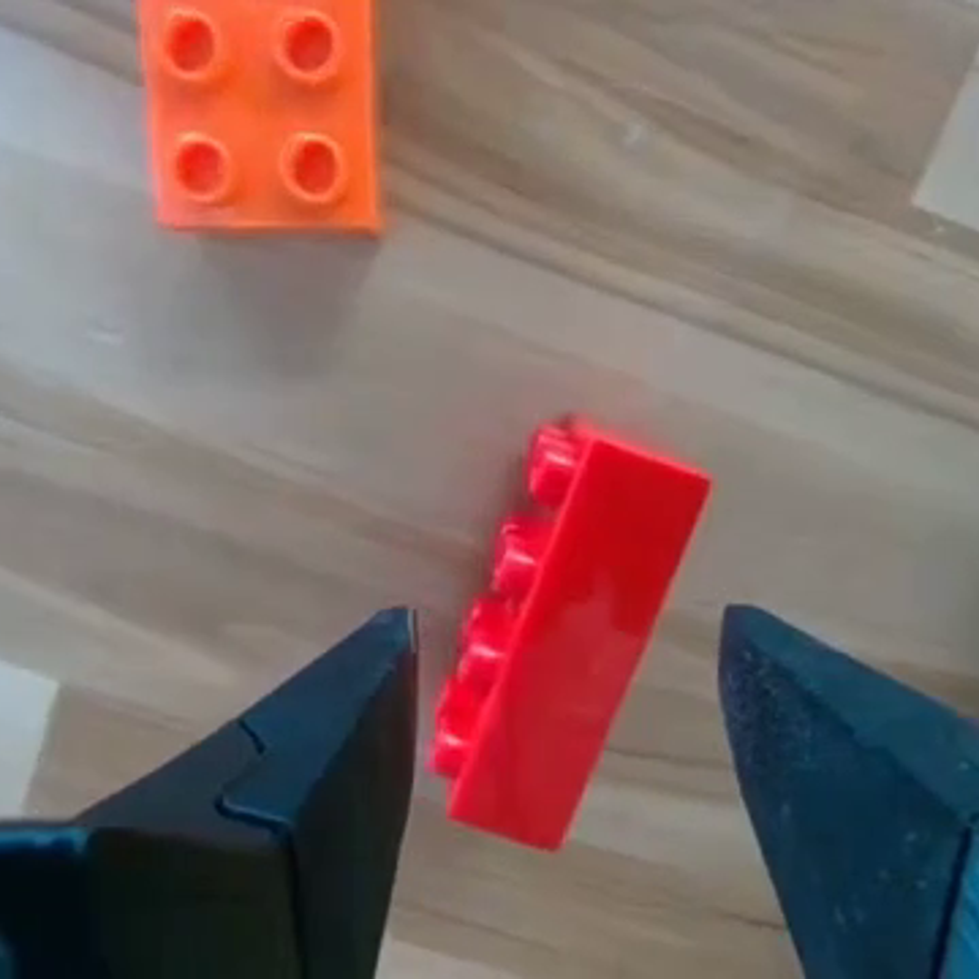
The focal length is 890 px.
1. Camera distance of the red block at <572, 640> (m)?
0.13 metres
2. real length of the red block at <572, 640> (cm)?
6 centimetres
